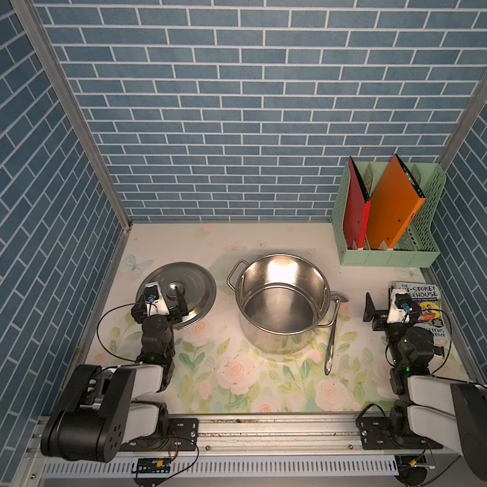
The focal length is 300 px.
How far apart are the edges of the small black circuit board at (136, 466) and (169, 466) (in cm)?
8.1
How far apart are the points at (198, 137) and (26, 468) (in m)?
0.99
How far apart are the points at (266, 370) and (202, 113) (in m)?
0.79
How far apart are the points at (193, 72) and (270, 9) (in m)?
0.25
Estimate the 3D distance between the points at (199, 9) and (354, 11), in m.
0.38
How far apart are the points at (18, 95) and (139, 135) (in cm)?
32.1
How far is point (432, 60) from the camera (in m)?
0.81
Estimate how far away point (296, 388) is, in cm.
82.5
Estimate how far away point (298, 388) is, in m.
0.82
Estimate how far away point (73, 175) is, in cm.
92.0
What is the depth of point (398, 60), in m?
0.81
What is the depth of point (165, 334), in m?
0.68
